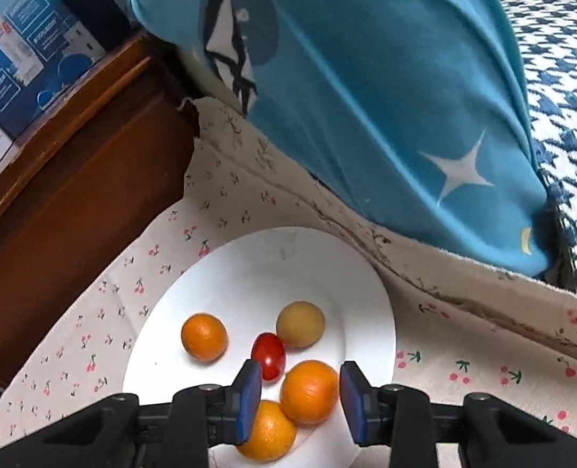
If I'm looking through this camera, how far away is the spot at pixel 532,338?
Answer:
0.15m
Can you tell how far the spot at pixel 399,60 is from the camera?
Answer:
0.10m
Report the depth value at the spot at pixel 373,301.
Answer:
0.21m
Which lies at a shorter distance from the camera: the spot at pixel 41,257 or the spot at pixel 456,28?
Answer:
the spot at pixel 456,28
